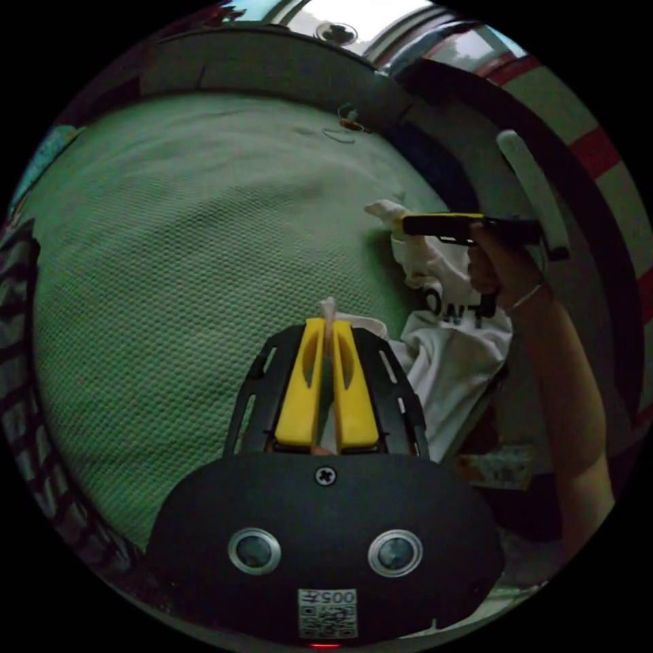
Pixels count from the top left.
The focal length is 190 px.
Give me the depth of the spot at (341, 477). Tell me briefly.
Roughly 1.8 inches from the viewpoint.
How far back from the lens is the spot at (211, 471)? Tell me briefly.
Looks like 1.7 inches.
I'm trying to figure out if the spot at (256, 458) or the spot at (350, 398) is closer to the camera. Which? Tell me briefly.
The spot at (256, 458), I think.
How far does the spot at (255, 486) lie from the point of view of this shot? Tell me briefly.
1.7 inches from the camera.
